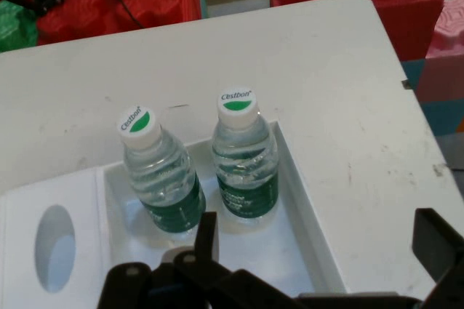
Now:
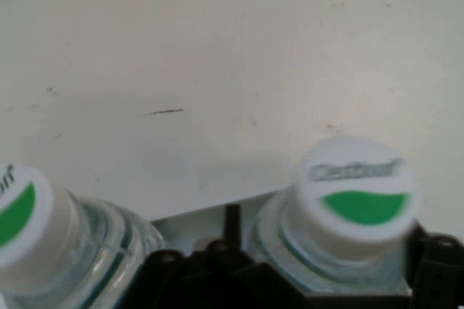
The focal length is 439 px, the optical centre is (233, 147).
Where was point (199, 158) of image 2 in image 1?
[199, 131]
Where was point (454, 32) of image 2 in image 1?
[355, 48]
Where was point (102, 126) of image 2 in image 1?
hidden
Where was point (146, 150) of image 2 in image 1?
[167, 128]
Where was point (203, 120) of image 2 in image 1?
[201, 109]
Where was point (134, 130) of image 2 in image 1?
[159, 118]
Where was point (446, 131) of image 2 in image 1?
[346, 107]
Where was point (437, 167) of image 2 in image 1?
[339, 127]
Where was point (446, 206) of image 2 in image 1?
[342, 148]
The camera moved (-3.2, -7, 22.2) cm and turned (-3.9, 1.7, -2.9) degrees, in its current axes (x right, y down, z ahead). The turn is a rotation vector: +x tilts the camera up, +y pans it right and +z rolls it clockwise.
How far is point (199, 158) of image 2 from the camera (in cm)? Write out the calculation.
In image 1: (199, 131)
Lens distortion: small
Corrected for the turn = (199, 131) rotated by (3.9, -1.7, 2.9) degrees = (187, 99)
Disparity in y = 99 - 158 = -59 px
Pixels from centre = 99 - 147 = -48 px
Depth = (focal length × move down - pixels from centre × move ahead) / disparity = (439 × (-7) - (-48) × 22.2) / (-59) = (-3073 - (-1065.6)) / (-59) = -2007.4 / (-59) = 34.0 cm
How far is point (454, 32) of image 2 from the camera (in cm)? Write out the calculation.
In image 1: (355, 48)
Lens distortion: small
Corrected for the turn = (355, 48) rotated by (3.9, -1.7, 2.9) degrees = (349, 23)
Disparity in x = 349 - 454 = -105 px
Pixels from centre = 349 - 233 = 116 px
Depth = (focal length × move right - pixels from centre × move ahead) / disparity = (439 × (-3.2) - 116 × 22.2) / (-105) = (-1404.8 - 2575.2) / (-105) = -3980 / (-105) = 37.9 cm
